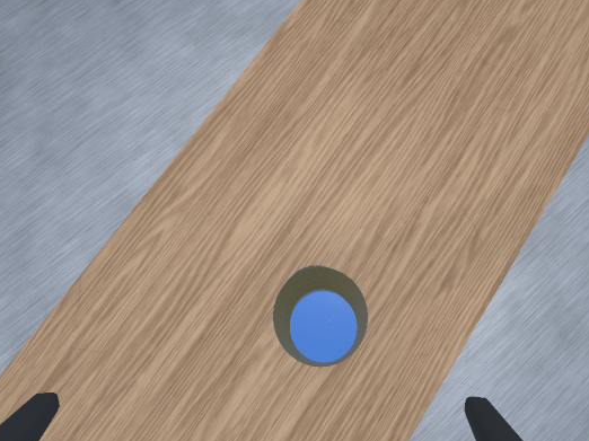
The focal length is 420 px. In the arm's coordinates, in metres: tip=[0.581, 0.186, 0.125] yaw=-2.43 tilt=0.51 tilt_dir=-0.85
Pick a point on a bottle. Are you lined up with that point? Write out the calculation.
Bottle: pixel (319, 316)
Going straight down, the gripper lands at: (282, 335)
Gap right in the picture: about 0.018 m
Gap up in the picture: about 0.013 m
Picture right, in the arm's axes = (cos(yaw), sin(yaw)) = (cos(-2.43), sin(-2.43)) = (-0.757, -0.653)
Picture up, in the arm's axes = (-sin(yaw), cos(yaw)) = (0.653, -0.757)
Move = gap right * picture right + gap up * picture up = 0.018 * (-0.757, -0.653) + 0.013 * (0.653, -0.757) = (-0.005, -0.022) m
Goal = tip + move = (0.581, 0.186) + (-0.005, -0.022) = (0.576, 0.164) m
Length of the move = sqrt((-0.005)^2 + (-0.022)^2) = 0.023 m
Lined up (within 0.02 m)? 0.023 >= 0.02, so no
